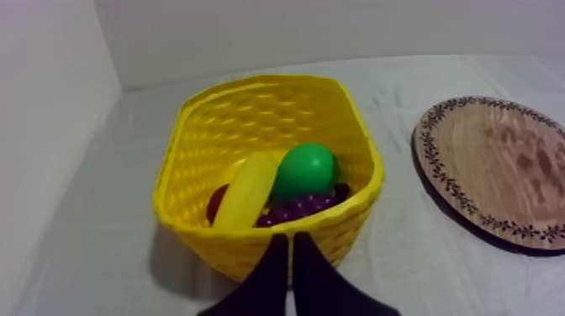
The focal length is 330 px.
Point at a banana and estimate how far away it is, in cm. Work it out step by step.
Pixel: (246, 192)
Opposite edges: (231, 182), (267, 197)
Size in the image = √((267 − 231)² + (197 − 182)²) = 39 px
Actual size ≈ 3.8 cm
Distance = focal length × actual size ÷ size in the image = 330 × 3.8 ÷ 39 = 32.2 cm
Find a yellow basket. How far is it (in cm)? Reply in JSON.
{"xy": [340, 232], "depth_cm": 23.5}
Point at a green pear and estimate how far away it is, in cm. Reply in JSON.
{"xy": [304, 171], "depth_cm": 32.2}
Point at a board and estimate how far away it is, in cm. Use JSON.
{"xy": [504, 172], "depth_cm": 33.9}
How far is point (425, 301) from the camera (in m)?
0.255
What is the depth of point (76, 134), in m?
0.482
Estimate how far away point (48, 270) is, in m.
0.325
